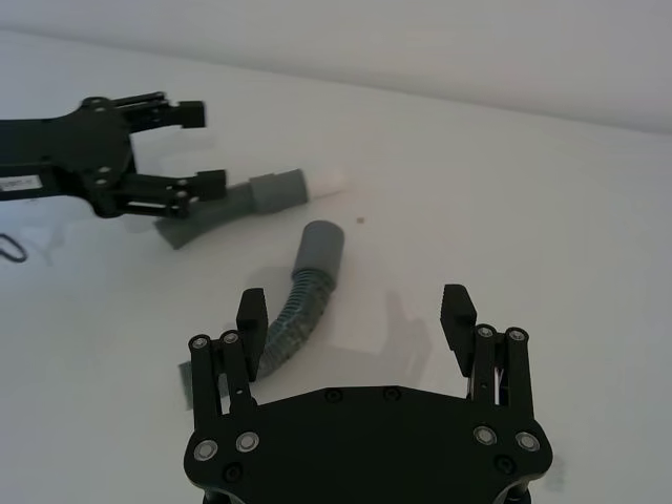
Q1. Tell me if the whitish spigot seen at (331, 182) is farther away than pixel (318, 290). Return a boolean.
A1. True

Q2. Tell me if pixel (649, 150) is farther away than pixel (317, 361). Return a boolean.
A2. True

Q3. Tell me if pixel (587, 25) is farther away than pixel (37, 462). Return a boolean.
A3. True

